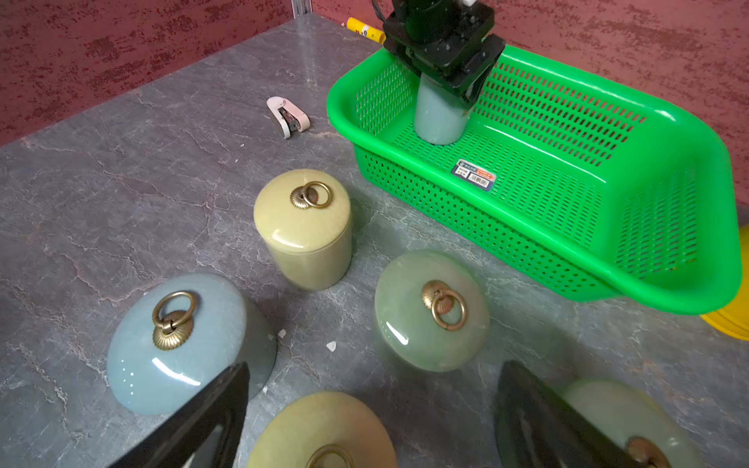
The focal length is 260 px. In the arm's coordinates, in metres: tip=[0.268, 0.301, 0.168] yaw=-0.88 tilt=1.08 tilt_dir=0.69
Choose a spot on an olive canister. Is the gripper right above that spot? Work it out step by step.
Olive canister: at (302, 203)
Going straight down, the gripper lands at: (368, 407)
Offset right in the picture ≈ -0.053 m
Offset up in the picture ≈ 0.121 m
Picture right, in the arm's axes = (cos(yaw), sin(yaw)) = (cos(-0.88), sin(-0.88)) = (0.637, -0.771)
Picture up, in the arm's axes = (-sin(yaw), cos(yaw)) = (0.771, 0.637)
Move = offset right · picture right + offset up · picture up = -0.053 · (0.637, -0.771) + 0.121 · (0.771, 0.637) = (0.060, 0.118) m
New position = tip + move = (0.268, 0.301) + (0.060, 0.118) = (0.328, 0.419) m
Length of the move = √(0.060² + 0.118²) = 0.132 m
Lined up (within 0.02 m)? 0.132 ≥ 0.02, so no
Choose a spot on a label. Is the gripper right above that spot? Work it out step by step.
Label: at (466, 169)
Going straight down, the gripper lands at: (368, 407)
Offset right in the picture ≈ 0.133 m
Offset up in the picture ≈ 0.261 m
Picture right, in the arm's axes = (cos(yaw), sin(yaw)) = (cos(-0.88), sin(-0.88)) = (0.637, -0.771)
Picture up, in the arm's axes = (-sin(yaw), cos(yaw)) = (0.771, 0.637)
Move = offset right · picture right + offset up · picture up = 0.133 · (0.637, -0.771) + 0.261 · (0.771, 0.637) = (0.286, 0.064) m
New position = tip + move = (0.268, 0.301) + (0.286, 0.064) = (0.554, 0.365) m
Length of the move = √(0.286² + 0.064²) = 0.293 m
Lined up (within 0.02 m)? 0.293 ≥ 0.02, so no
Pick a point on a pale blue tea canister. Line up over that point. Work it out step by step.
Pale blue tea canister: at (193, 327)
Going straight down, the gripper lands at: (368, 407)
Offset right in the picture ≈ -0.107 m
Offset up in the picture ≈ 0.032 m
Picture right, in the arm's axes = (cos(yaw), sin(yaw)) = (cos(-0.88), sin(-0.88)) = (0.637, -0.771)
Picture up, in the arm's axes = (-sin(yaw), cos(yaw)) = (0.771, 0.637)
Move = offset right · picture right + offset up · picture up = -0.107 · (0.637, -0.771) + 0.032 · (0.771, 0.637) = (-0.043, 0.103) m
New position = tip + move = (0.268, 0.301) + (-0.043, 0.103) = (0.225, 0.404) m
Length of the move = √((-0.043)² + 0.103²) = 0.112 m
Lined up already (within 0.02 m)? 0.112 ≥ 0.02, so no
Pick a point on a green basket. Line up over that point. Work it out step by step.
Green basket: at (607, 210)
Going straight down, the gripper lands at: (368, 407)
Offset right in the picture ≈ 0.305 m
Offset up in the picture ≈ 0.202 m
Picture right, in the arm's axes = (cos(yaw), sin(yaw)) = (cos(-0.88), sin(-0.88)) = (0.637, -0.771)
Picture up, in the arm's axes = (-sin(yaw), cos(yaw)) = (0.771, 0.637)
Move = offset right · picture right + offset up · picture up = 0.305 · (0.637, -0.771) + 0.202 · (0.771, 0.637) = (0.350, -0.106) m
New position = tip + move = (0.268, 0.301) + (0.350, -0.106) = (0.618, 0.195) m
Length of the move = √(0.350² + (-0.106)²) = 0.366 m
Lined up already (within 0.02 m)? 0.366 ≥ 0.02, so no
